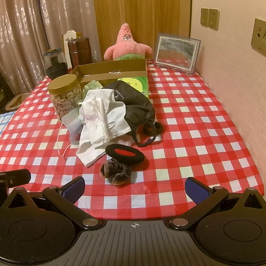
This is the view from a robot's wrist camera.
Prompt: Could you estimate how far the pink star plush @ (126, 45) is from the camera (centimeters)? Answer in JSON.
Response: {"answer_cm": 63.0}

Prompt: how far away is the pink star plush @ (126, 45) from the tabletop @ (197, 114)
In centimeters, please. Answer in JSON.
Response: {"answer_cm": 46.0}

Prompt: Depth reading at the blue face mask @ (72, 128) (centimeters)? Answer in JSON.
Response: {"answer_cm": 37.4}

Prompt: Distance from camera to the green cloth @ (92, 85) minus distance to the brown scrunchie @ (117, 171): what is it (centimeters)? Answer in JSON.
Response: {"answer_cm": 12.2}

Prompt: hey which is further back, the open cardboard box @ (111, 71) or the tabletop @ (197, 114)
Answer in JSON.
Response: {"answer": "open cardboard box"}

